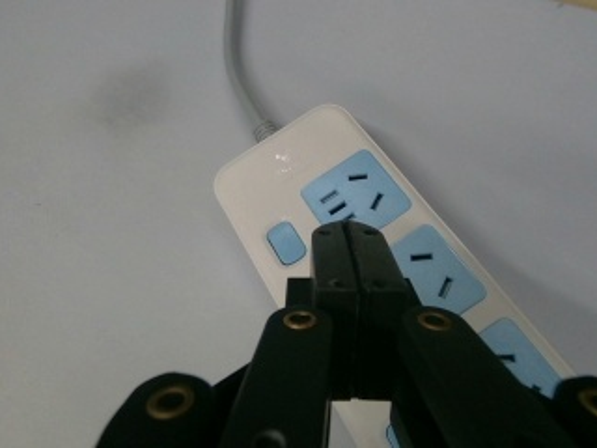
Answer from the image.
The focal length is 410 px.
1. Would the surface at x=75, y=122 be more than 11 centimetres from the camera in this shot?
Yes
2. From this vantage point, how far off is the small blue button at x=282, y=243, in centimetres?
16.4 centimetres
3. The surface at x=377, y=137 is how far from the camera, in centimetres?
20.6 centimetres
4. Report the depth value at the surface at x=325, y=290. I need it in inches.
2.9 inches
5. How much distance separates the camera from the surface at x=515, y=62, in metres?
0.203 metres
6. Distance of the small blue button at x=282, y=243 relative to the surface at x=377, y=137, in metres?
0.082 metres
